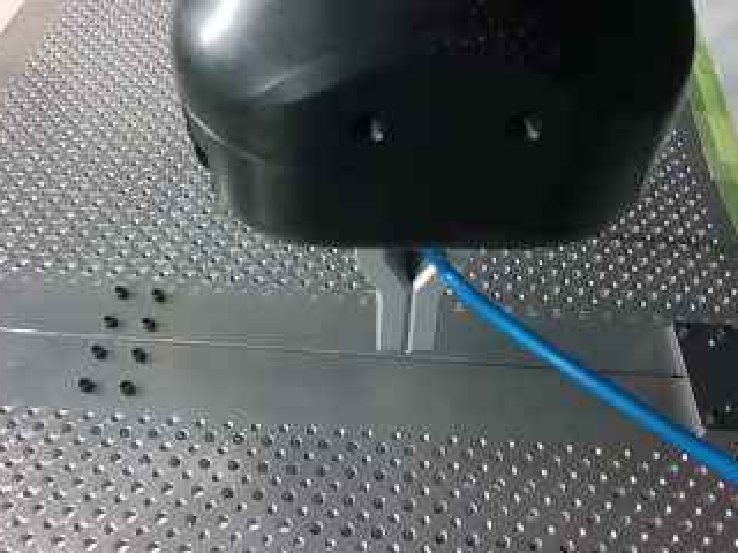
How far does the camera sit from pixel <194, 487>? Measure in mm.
It's about 461 mm away.
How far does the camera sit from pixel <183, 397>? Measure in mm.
It's about 507 mm away.
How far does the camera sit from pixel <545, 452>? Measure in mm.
It's about 488 mm away.
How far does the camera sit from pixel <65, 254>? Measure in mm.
It's about 599 mm away.
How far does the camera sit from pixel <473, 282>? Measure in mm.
It's about 598 mm away.
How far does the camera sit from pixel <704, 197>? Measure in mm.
It's about 680 mm away.
